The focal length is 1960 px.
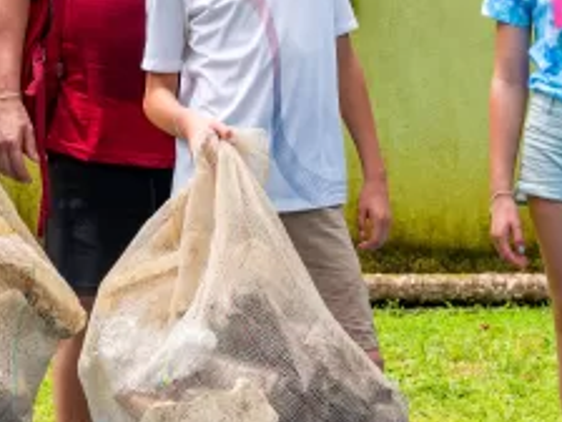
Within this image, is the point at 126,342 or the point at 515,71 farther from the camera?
the point at 515,71

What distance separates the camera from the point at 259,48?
3526mm

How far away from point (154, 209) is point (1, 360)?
32.6 inches

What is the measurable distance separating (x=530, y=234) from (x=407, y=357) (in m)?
0.86

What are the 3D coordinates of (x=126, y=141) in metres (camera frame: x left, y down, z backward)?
(0.30, -0.14, -3.84)

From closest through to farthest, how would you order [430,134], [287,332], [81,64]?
[287,332], [81,64], [430,134]

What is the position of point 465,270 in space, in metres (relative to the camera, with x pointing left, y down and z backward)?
(-0.61, 0.19, -6.50)

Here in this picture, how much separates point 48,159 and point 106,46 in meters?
0.29

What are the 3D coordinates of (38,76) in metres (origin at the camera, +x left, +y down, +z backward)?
(0.48, -0.27, -3.88)

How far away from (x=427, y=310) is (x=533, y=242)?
1.39 ft

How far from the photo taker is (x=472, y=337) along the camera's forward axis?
5916mm

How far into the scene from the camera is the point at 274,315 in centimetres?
307

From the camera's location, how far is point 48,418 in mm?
5297

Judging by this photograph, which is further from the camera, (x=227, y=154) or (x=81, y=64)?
(x=81, y=64)

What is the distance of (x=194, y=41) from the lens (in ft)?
11.7

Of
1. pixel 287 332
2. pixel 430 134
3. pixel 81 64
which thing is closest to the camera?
pixel 287 332

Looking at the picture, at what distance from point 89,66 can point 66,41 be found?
7cm

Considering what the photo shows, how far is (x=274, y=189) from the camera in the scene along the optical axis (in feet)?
11.8

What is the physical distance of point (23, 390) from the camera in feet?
10.3

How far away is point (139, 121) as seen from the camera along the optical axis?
383 cm

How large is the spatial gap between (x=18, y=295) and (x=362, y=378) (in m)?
0.57

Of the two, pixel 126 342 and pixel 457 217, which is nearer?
pixel 126 342

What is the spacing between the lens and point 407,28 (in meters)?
6.42
